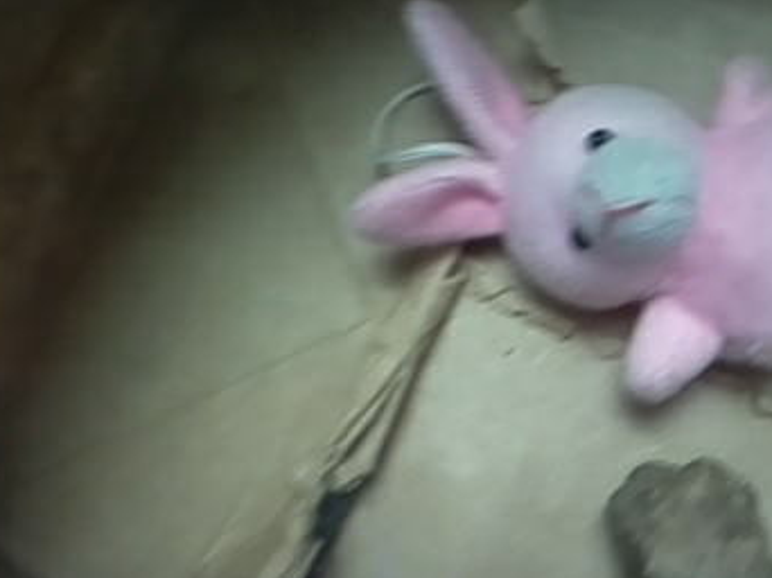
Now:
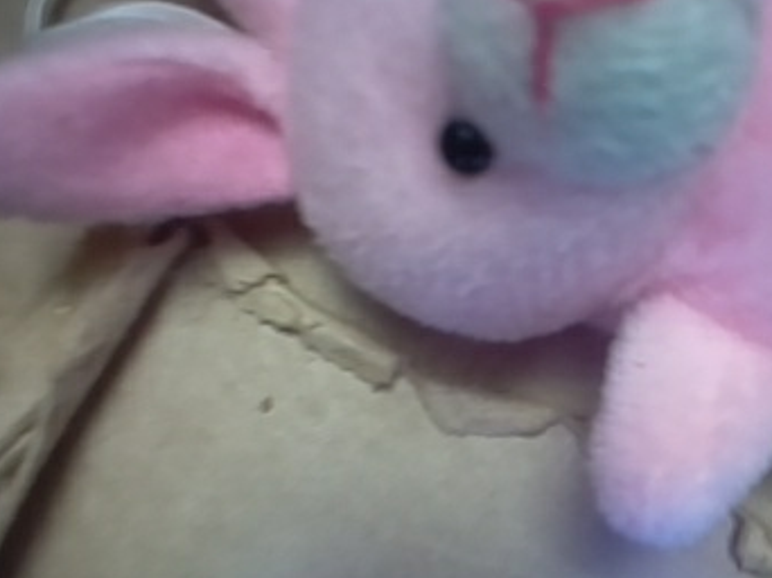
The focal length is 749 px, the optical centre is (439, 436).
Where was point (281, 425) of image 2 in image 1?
[517, 361]
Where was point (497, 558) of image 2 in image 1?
[630, 419]
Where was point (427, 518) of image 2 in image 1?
[594, 401]
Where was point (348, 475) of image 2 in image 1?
[553, 383]
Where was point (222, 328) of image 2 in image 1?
[484, 316]
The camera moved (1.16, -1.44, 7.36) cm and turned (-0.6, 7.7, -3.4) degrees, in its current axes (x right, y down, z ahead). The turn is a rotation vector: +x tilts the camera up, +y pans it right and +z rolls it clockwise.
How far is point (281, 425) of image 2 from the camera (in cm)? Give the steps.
In image 1: (517, 361)
Lens distortion: small
Corrected for the turn = (517, 361) rotated by (0.6, -7.7, 3.4) degrees = (421, 355)
Disparity in x = 421 − 281 = 140 px
Pixels from centre = 421 − 439 = -18 px
Depth = (focal length × move right − pixels from centre × move ahead) ÷ disparity = (749 × 1.16 − (-18) × 7.36) ÷ 140 = (868.84 − (-132.48)) ÷ 140 = 1001.32 ÷ 140 = 7.2 cm
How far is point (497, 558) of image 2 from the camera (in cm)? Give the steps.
In image 1: (630, 419)
Lens distortion: small
Corrected for the turn = (630, 419) rotated by (0.6, -7.7, 3.4) degrees = (527, 420)
Disparity in y = 420 − 558 = -138 px
Pixels from centre = 420 − 436 = -16 px
Depth = (focal length × move down − pixels from centre × move ahead) ÷ disparity = (749 × (-1.44) − (-16) × 7.36) ÷ (-138) = (-1078.56 − (-117.76)) ÷ (-138) = -960.8 ÷ (-138) = 7.0 cm
